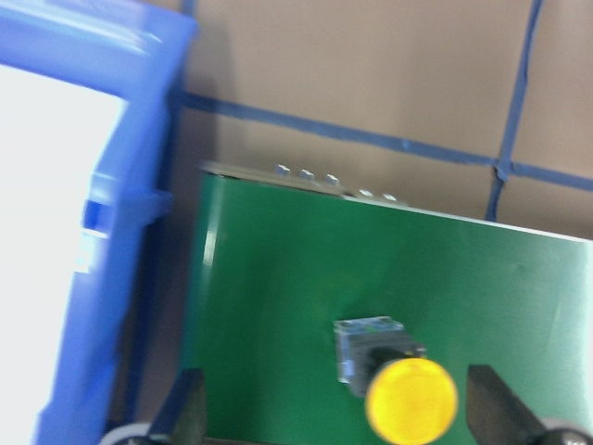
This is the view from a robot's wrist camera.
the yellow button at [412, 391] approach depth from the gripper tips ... 0.9 centimetres.
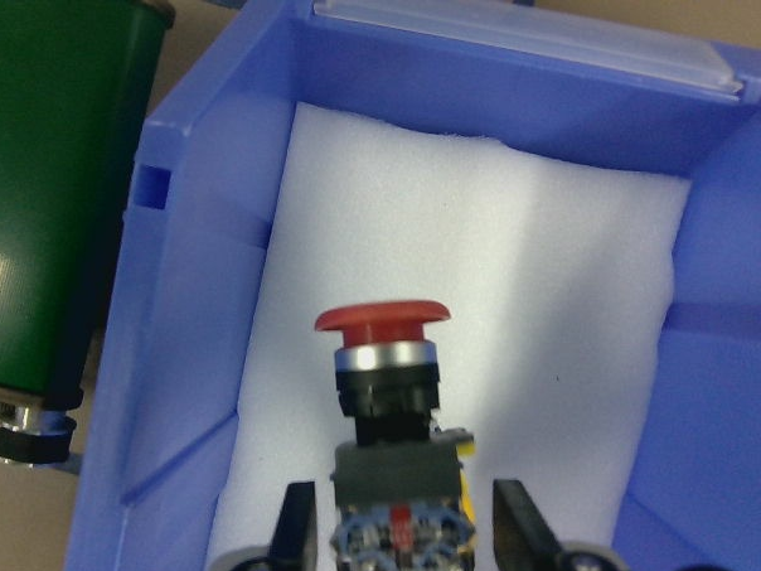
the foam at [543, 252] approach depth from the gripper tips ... 8.6 centimetres.
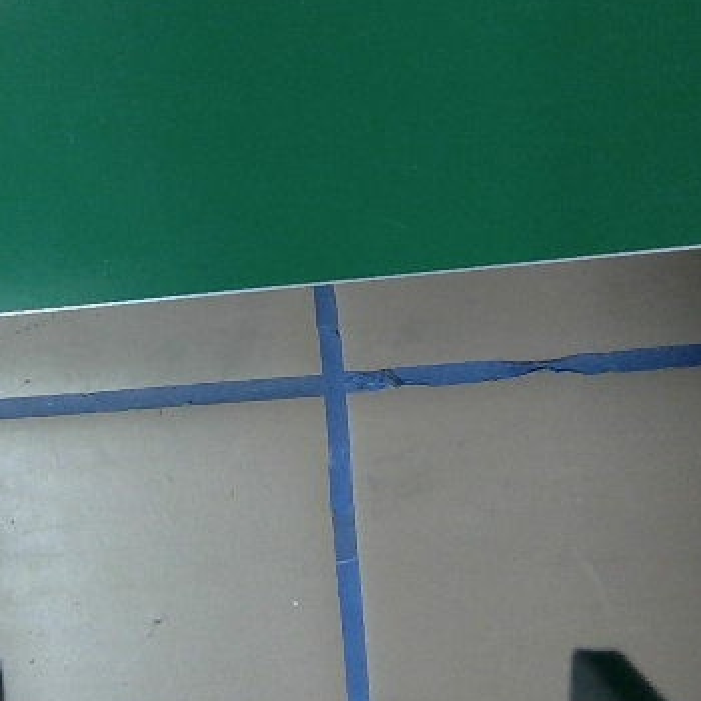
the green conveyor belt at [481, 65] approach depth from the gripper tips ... 20.7 centimetres.
